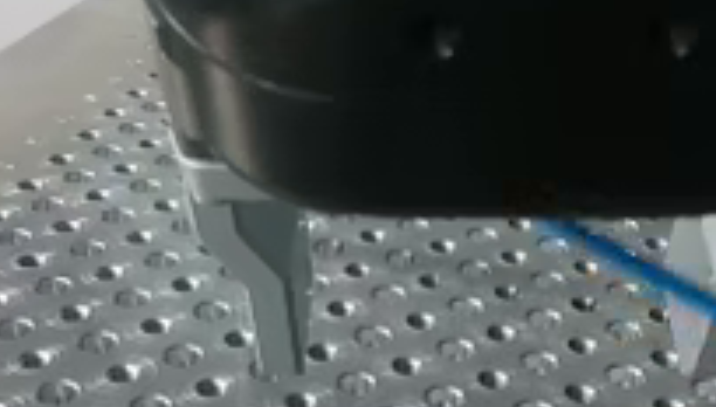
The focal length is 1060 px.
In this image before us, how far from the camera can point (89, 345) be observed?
24.5 centimetres

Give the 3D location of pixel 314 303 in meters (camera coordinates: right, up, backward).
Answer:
(-0.011, -0.025, -0.265)

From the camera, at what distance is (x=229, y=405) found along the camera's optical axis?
8.92 inches

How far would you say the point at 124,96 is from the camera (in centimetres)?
38.3

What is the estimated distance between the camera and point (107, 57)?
41.7 cm

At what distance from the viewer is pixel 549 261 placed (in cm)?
29.2

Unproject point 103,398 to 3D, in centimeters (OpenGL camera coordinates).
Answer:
(-5.4, -4.1, -22.7)

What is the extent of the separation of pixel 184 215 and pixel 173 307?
4.8 centimetres

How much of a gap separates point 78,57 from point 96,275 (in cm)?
16.4

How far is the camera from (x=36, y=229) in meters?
0.292

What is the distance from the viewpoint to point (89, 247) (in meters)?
0.286

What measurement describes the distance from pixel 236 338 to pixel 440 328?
4.9 centimetres

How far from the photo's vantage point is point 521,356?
248 mm

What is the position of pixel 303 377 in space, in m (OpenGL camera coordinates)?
(-0.012, -0.039, -0.236)

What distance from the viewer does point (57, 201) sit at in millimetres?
309
